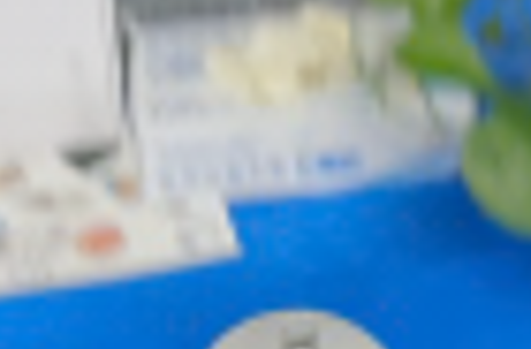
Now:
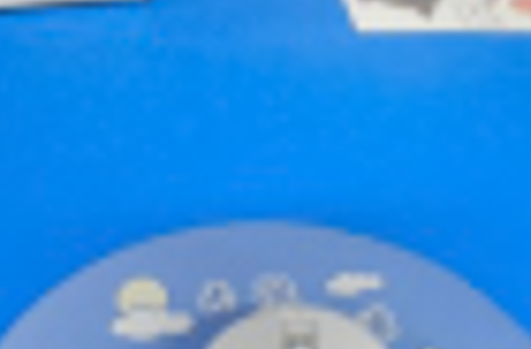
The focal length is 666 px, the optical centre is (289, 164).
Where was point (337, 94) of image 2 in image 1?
out of view
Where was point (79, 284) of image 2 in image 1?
out of view
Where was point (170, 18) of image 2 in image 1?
out of view
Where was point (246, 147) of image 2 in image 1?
out of view
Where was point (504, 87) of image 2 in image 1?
out of view
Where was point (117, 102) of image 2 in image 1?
out of view
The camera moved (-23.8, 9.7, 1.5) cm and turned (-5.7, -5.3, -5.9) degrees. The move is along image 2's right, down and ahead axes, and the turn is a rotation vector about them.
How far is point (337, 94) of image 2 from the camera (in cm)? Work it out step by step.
Match in image 1: out of view, so can't triangulate
Estimated depth: about 32.3 cm
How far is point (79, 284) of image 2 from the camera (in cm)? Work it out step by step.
Match in image 1: out of view, so can't triangulate
Estimated depth: about 23.3 cm
